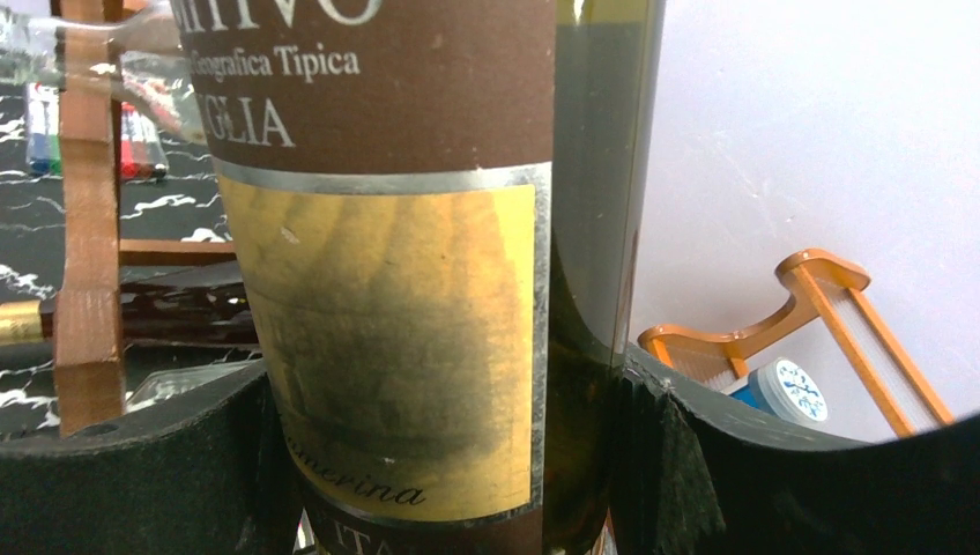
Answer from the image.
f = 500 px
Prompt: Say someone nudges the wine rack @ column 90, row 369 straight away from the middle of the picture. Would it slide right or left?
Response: Left.

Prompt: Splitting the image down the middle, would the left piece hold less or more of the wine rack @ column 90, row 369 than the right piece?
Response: More.

